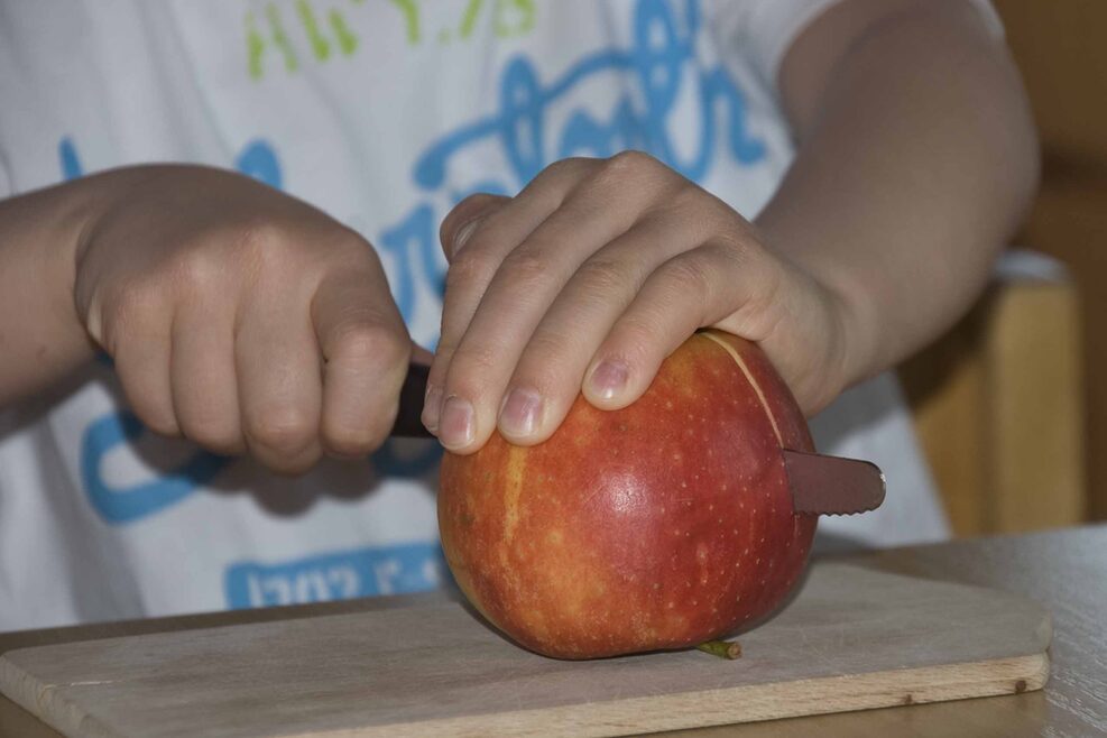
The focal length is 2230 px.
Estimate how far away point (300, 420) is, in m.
0.50
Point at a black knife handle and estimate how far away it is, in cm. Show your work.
Position in the image: (412, 404)
Opposite edges: (407, 437), (417, 363)
Apparent span = sqrt((417 - 407)**2 + (437 - 363)**2) = 75 px
Real span ~ 1.8 cm
Distance from the camera = focal length * real span / apparent span = 2230 * 1.8 / 75 = 53.5 cm
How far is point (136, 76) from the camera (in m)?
0.68
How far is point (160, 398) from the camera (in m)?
0.52
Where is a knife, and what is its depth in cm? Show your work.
Position in the image: (802, 468)
Opposite edges: (402, 400), (883, 495)
Apparent span = sqrt((883 - 402)**2 + (495 - 400)**2) = 490 px
Real span ~ 10.2 cm
Distance from the camera = focal length * real span / apparent span = 2230 * 10.2 / 490 = 46.4 cm
